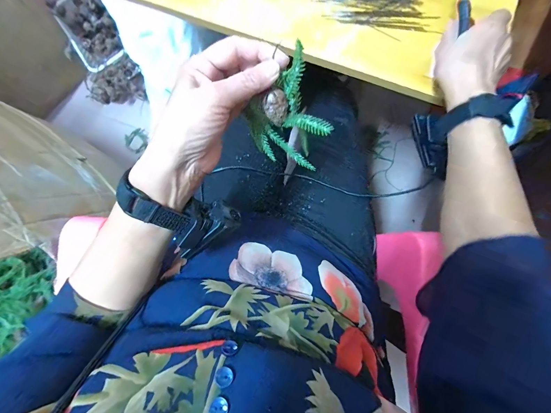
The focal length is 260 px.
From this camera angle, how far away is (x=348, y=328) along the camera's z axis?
26.3cm

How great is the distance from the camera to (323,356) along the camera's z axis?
231mm

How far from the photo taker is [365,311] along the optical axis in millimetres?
310

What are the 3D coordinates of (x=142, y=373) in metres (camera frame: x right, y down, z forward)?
(-0.088, 0.112, 0.175)

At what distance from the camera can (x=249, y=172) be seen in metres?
0.44

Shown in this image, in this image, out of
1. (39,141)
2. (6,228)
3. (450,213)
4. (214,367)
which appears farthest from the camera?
(39,141)

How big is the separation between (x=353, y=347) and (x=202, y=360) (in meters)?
0.15

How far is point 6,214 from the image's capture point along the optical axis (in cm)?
37.8

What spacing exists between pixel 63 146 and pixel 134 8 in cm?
39.2

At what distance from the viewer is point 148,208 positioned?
0.22m

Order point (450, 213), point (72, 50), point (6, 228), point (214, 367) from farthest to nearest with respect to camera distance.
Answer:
point (72, 50)
point (6, 228)
point (450, 213)
point (214, 367)

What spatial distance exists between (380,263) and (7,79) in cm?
112.8

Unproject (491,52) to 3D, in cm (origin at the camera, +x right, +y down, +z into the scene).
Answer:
(23.7, -16.9, 28.8)

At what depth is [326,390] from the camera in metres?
0.17

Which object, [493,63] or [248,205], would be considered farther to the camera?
[248,205]

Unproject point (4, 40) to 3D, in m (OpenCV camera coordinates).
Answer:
(-0.750, -0.459, 0.727)

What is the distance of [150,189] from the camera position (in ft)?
0.69

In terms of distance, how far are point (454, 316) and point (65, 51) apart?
1198 millimetres

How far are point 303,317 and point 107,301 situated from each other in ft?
0.61

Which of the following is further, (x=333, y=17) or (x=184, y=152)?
(x=333, y=17)

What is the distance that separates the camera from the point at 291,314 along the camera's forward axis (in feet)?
0.81

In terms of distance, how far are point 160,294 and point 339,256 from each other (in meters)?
0.25

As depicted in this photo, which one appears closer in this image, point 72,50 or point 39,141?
point 39,141
